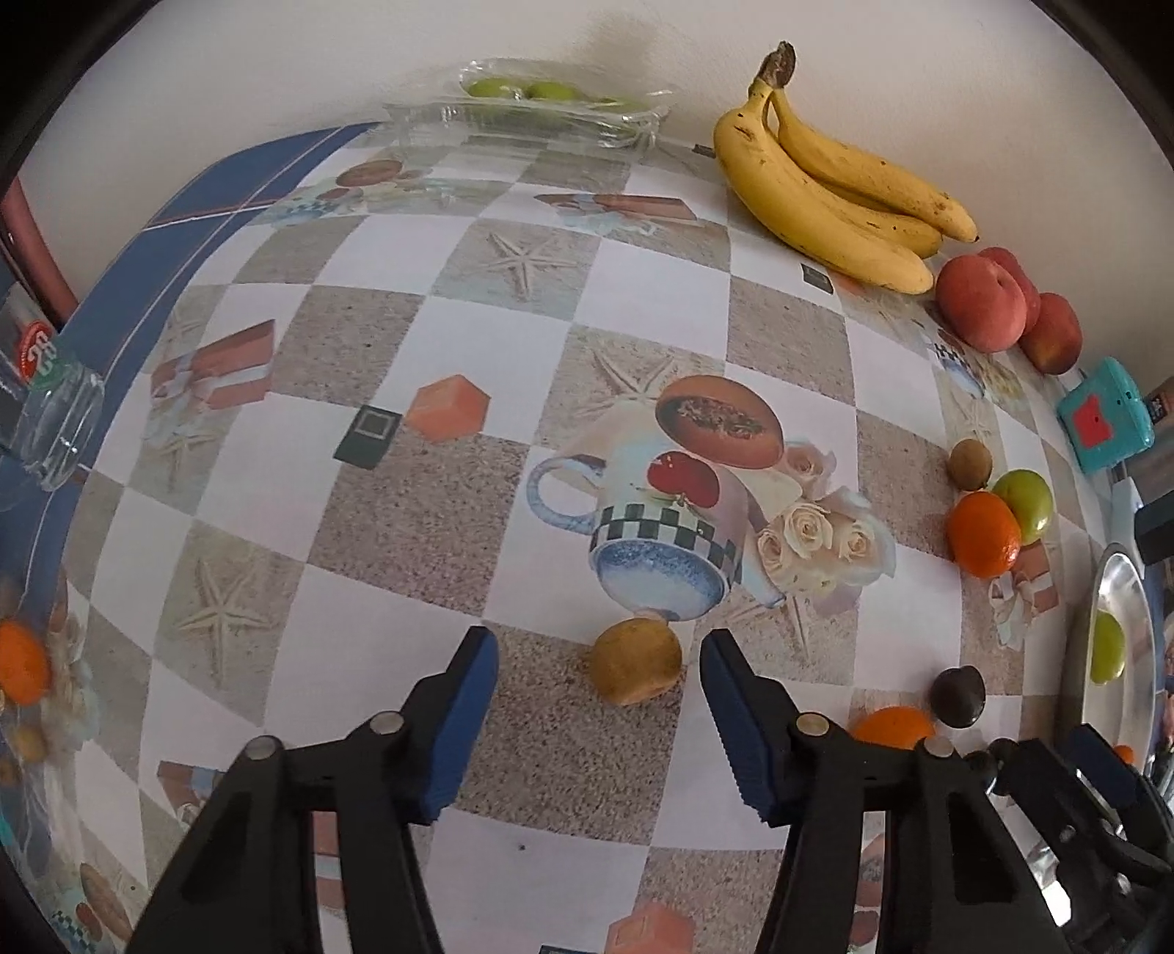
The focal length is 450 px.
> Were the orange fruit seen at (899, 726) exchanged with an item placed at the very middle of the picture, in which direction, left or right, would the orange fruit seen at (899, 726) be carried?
Left.
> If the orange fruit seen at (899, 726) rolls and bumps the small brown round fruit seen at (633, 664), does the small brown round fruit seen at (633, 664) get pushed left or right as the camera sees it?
Left.
